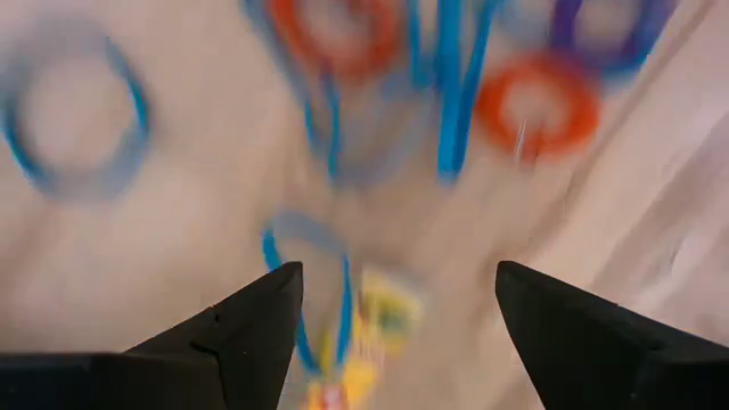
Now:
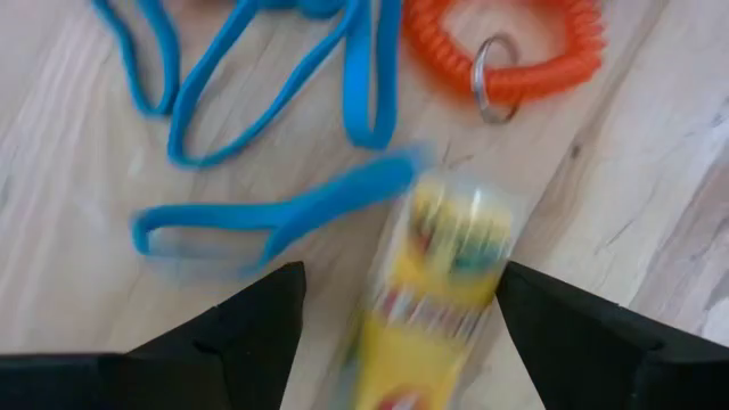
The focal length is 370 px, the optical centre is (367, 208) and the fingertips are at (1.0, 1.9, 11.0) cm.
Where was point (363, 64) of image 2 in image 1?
[451, 129]
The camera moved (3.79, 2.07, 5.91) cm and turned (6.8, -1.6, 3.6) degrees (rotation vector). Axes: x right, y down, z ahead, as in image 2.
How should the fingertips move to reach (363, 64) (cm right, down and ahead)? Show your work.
Same point in image 1: (451, 129)
Lens distortion: small
With the camera's turn undone = (451, 129) rotated by (-6.8, 1.6, -3.6) degrees = (457, 168)
Disparity in y = 168 - 64 = 104 px
Pixels from centre = 168 - 208 = -40 px
Depth = (focal length * move down - pixels from centre * move ahead) / disparity = (370 * 2.07 - (-40) * 5.91) / 104 = (765.9 - (-236.4)) / 104 = 1002.3 / 104 = 9.6 cm
Right of the camera = (x - centre x) * depth / focal length = (363 - 367) * 9.6 / 370 = -0.1 cm
Down from the camera = (y - centre y) * depth / focal length = (64 - 208) * 9.6 / 370 = -3.7 cm
Offset = (right, down, depth) - fingertips = (-0.1, -3.7, 9.6) - (1.0, 1.9, 11.0) = (-1.1, -5.6, -1.4) cm
Would closing now pinch that exact spot? no
